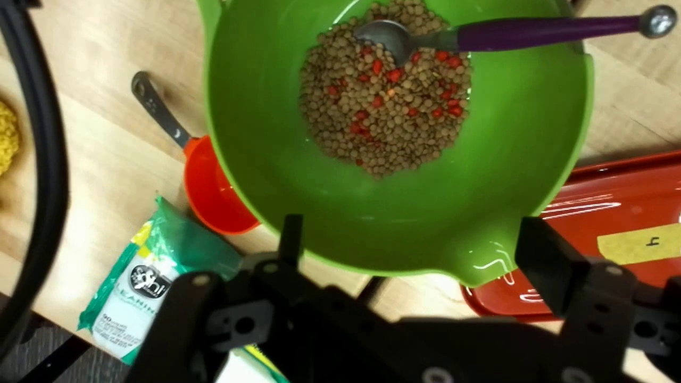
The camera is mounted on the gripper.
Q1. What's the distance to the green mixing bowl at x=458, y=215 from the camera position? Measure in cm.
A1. around 24.8 cm

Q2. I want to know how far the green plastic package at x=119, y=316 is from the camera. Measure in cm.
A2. around 32.3 cm

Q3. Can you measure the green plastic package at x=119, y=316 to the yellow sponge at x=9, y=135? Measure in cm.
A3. around 17.3 cm

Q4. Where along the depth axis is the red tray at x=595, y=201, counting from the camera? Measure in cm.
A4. around 26.8 cm

